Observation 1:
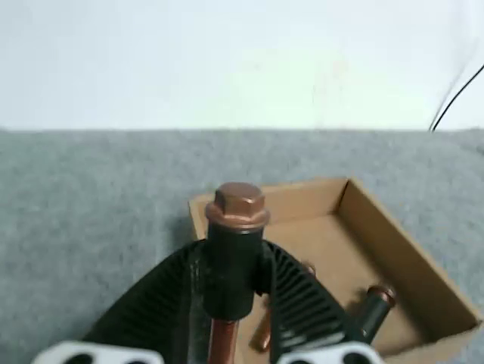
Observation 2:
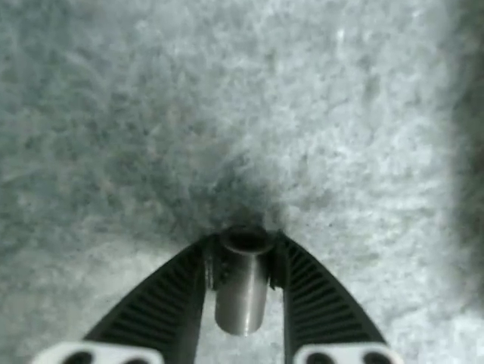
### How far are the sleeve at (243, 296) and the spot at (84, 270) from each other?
Straight-line distance, the sleeve at (243, 296) to the spot at (84, 270): 0.062 m.

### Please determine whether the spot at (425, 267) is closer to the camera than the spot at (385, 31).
no

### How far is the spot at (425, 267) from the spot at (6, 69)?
A string stretched from the spot at (425, 267) to the spot at (6, 69) would measure 0.150 m.

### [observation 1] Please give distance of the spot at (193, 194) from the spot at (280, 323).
In the real scene, the spot at (193, 194) and the spot at (280, 323) are separated by 0.259 m, point to point.

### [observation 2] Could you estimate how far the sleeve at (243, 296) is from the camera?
The camera depth at the sleeve at (243, 296) is 0.112 m.

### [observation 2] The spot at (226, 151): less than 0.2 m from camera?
yes

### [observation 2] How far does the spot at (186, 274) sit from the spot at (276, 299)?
A straight line from the spot at (276, 299) to the spot at (186, 274) would be 0.046 m long.

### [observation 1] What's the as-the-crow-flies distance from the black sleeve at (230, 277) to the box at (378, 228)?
The distance of the black sleeve at (230, 277) from the box at (378, 228) is about 0.193 m.

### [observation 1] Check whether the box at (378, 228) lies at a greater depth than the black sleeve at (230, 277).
yes

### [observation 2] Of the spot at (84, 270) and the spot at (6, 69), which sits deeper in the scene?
Checking the spot at (84, 270) against the spot at (6, 69), the farther from the camera turns out to be the spot at (84, 270).

